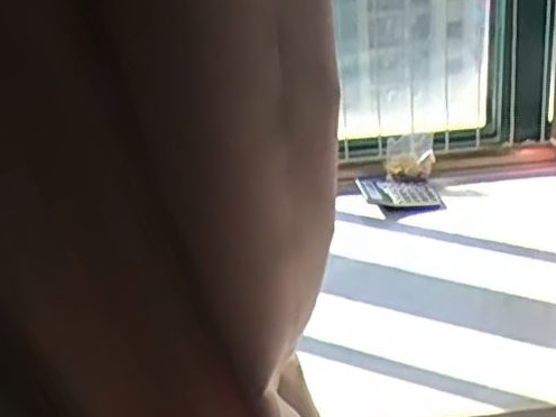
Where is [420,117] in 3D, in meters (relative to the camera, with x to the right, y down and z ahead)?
(0.214, -0.137, 1.207)

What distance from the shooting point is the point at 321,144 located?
1.539ft

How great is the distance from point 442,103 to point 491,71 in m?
0.106

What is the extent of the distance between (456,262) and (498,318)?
9.25 inches

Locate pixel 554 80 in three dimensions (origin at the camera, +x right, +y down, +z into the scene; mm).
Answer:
(388, -180, 1124)

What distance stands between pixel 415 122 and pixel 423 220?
18.1cm

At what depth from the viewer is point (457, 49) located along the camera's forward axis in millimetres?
1204

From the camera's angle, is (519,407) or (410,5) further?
(410,5)

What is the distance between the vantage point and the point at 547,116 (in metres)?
1.158

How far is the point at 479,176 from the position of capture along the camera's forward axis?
3.827 feet

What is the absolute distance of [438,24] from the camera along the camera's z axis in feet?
3.819

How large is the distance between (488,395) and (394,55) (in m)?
0.558

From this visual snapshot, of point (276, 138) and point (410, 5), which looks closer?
point (276, 138)

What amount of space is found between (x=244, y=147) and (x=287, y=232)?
6.1cm

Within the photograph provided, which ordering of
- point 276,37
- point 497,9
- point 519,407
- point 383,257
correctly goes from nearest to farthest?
point 276,37, point 519,407, point 383,257, point 497,9

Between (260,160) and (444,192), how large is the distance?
729mm

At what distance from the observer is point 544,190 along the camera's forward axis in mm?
1129

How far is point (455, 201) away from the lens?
3.629ft

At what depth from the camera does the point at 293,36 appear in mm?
433

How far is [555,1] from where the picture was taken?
107.9cm

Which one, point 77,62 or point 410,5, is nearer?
point 77,62

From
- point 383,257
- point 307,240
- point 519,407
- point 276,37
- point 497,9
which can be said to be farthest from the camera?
point 497,9

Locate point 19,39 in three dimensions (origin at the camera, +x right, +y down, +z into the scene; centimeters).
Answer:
(-12.4, -8.1, 39.4)
